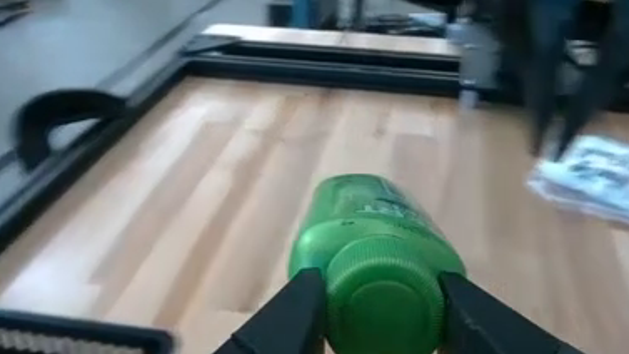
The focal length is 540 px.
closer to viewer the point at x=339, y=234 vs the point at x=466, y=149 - the point at x=339, y=234
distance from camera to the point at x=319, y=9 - 172.0 cm
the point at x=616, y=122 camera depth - 51.8 cm
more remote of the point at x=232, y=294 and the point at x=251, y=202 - the point at x=251, y=202
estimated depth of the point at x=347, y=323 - 9.4 cm
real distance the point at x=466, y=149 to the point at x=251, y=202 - 20.0 cm
